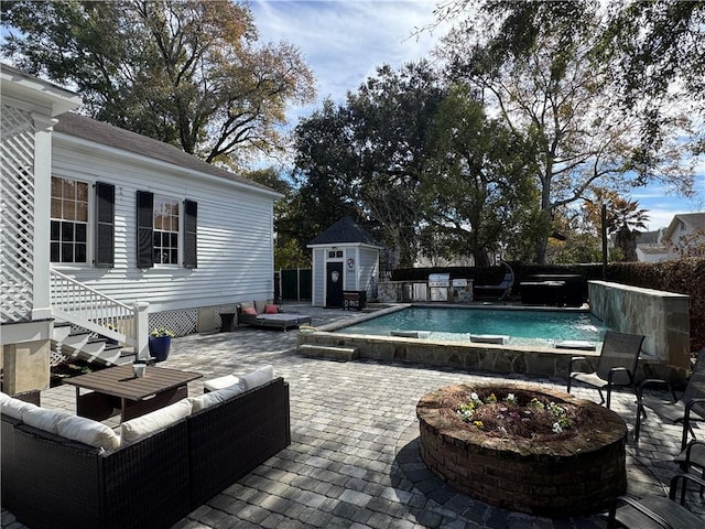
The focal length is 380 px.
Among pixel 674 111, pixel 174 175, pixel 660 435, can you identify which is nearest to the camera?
pixel 660 435

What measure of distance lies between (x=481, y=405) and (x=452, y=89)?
58.9 feet

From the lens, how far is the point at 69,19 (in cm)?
1780

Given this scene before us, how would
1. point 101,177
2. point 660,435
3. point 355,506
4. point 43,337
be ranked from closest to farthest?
point 355,506
point 660,435
point 43,337
point 101,177

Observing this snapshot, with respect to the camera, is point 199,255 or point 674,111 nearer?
point 674,111

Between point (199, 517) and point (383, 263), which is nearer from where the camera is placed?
point (199, 517)

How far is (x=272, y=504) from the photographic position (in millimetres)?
2701

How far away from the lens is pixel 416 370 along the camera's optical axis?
624 centimetres

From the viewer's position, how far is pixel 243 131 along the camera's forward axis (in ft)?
75.6

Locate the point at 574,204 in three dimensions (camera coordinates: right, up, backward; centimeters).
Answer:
(1443, 390, -2447)

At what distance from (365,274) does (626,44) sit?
11.8 meters

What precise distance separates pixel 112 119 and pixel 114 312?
16.2 metres

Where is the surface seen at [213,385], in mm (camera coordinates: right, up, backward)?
(-1185, -1026, -3201)

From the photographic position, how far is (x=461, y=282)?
16.7 metres

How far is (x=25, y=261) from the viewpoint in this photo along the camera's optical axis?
18.7 ft

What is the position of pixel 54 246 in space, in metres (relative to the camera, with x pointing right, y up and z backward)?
(-5.82, 0.35, -7.35)

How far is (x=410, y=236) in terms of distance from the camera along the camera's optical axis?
2088cm

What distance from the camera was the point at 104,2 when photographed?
60.4 feet

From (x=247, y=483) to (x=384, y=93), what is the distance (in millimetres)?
22298

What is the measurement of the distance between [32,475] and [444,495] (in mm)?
2757

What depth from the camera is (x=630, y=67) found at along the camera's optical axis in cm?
629

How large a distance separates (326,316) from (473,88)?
1584 cm

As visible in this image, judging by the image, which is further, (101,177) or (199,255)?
(199,255)
